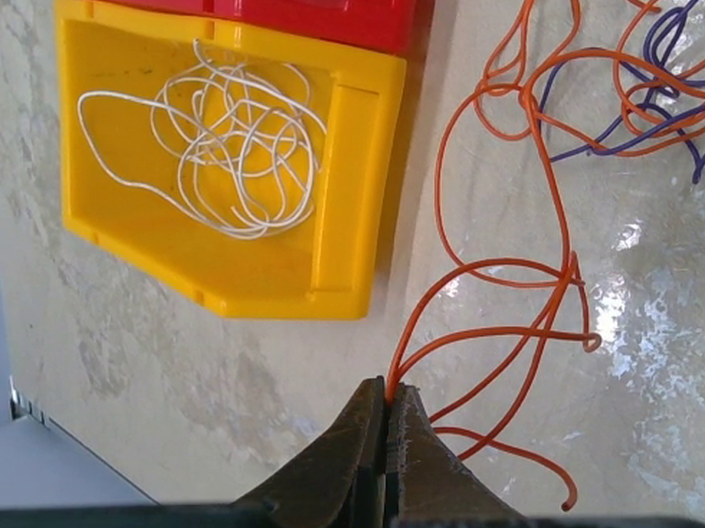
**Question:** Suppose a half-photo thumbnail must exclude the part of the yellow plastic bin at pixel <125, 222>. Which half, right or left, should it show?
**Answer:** right

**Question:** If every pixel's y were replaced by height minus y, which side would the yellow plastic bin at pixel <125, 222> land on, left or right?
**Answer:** left

